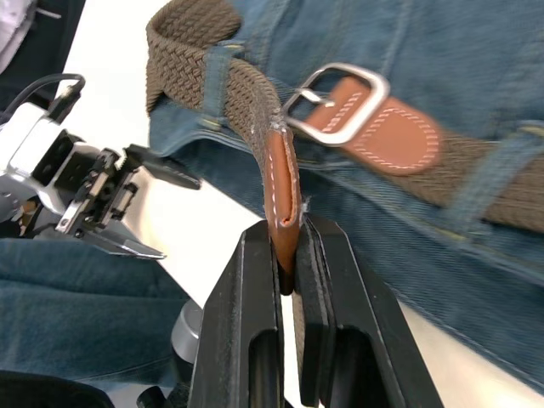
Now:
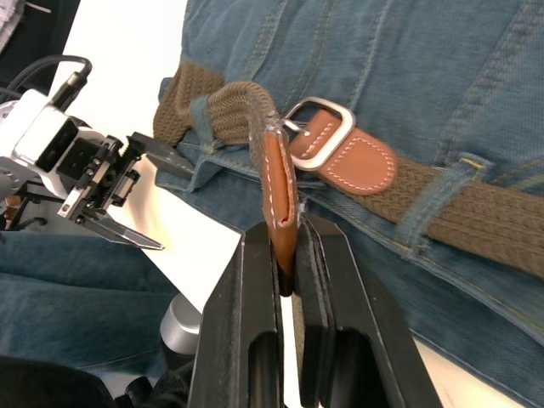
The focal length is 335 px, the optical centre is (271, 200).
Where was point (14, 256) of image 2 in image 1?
[22, 263]
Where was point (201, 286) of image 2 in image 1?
hidden
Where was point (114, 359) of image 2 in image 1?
[125, 368]
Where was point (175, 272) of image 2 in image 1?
[183, 275]
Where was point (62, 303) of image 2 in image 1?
[71, 310]
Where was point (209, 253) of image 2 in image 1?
[220, 253]
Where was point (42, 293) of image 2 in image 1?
[50, 301]
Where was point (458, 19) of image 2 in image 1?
out of view
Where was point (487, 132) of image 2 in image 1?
out of view
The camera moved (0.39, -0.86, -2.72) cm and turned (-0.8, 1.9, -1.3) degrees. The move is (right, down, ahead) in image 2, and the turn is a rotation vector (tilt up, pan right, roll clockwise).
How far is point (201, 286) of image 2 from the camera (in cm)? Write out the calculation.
In image 1: hidden, so can't triangulate
Depth ≈ 25.2 cm
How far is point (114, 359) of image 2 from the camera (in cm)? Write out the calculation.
In image 1: (125, 368)
Lens distortion: small
Corrected for the turn = (125, 368) rotated by (0.8, -1.9, 1.3) degrees = (109, 361)
Shift in x = 109 - 114 = -5 px, too small to triangulate
Depth ≈ 59.6 cm
